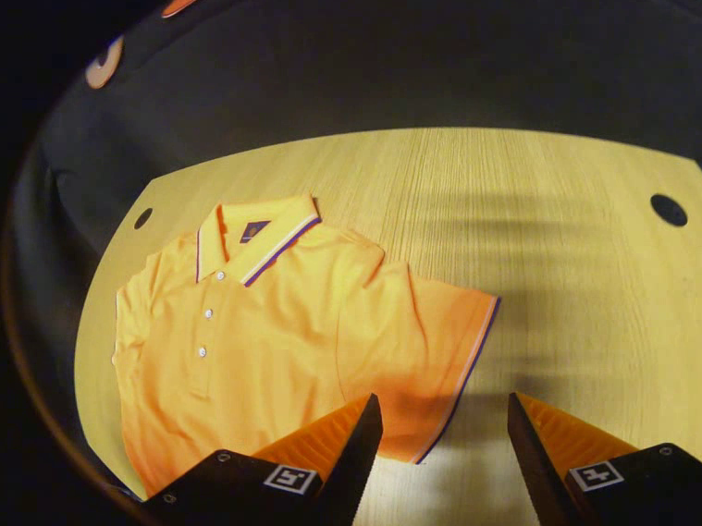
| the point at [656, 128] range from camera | 18.5 centimeters |
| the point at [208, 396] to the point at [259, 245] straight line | 17.3 centimeters |
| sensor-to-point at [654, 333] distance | 12.5 centimeters |
